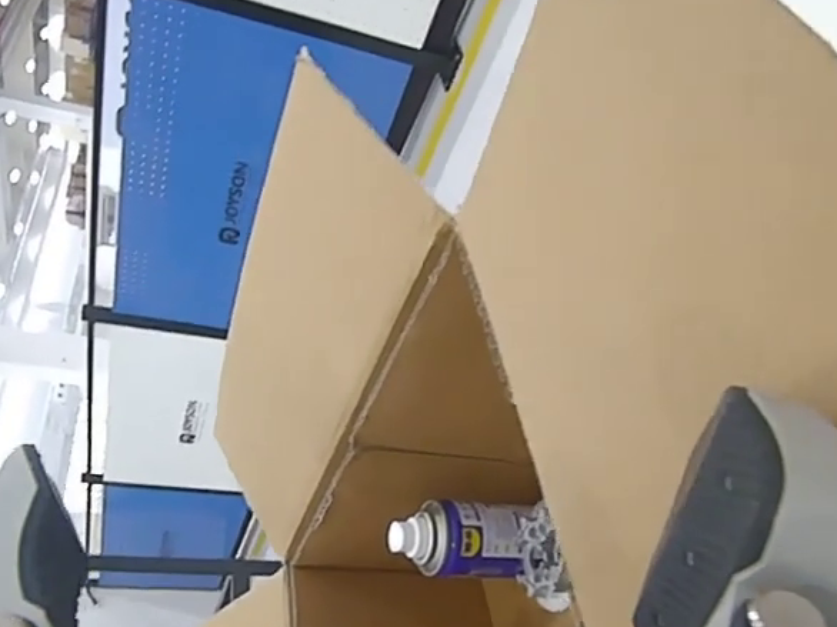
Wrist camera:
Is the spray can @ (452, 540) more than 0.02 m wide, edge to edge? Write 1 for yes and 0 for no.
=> 1
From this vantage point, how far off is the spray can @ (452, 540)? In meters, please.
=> around 0.378 m
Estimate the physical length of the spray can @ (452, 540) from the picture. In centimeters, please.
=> around 7.6 cm
